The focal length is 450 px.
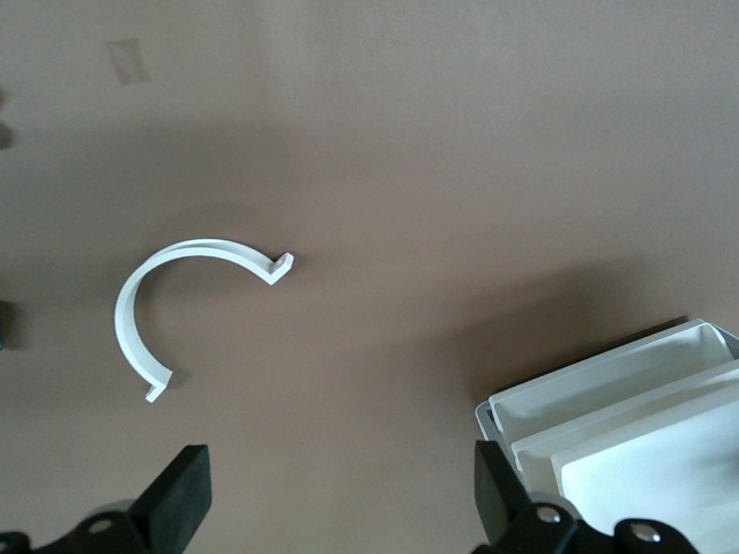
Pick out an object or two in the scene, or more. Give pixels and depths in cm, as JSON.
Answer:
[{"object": "white C-shaped clip", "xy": [126, 305], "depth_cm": 39.5}]

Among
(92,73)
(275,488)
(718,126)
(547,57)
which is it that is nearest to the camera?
(92,73)

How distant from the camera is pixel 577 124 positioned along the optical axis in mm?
392

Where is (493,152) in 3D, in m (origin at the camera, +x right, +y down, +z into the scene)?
(0.106, -0.114, 0.393)

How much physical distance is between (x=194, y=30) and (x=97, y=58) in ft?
0.243

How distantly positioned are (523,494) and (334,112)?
1.054 feet

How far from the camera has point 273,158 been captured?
0.371 metres

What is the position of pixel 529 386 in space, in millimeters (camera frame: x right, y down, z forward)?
(171, 114, 488)

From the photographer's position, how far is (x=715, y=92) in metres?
0.396

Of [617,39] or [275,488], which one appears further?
[275,488]

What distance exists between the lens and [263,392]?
46.5 centimetres

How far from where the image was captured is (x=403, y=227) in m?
0.411

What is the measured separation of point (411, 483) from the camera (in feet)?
1.794

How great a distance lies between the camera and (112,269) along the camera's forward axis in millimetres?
392

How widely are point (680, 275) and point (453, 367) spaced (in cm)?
26.1

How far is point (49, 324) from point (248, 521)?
31.8cm

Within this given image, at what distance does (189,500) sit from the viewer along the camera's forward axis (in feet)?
0.439

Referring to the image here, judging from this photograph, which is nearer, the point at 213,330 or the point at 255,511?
the point at 213,330
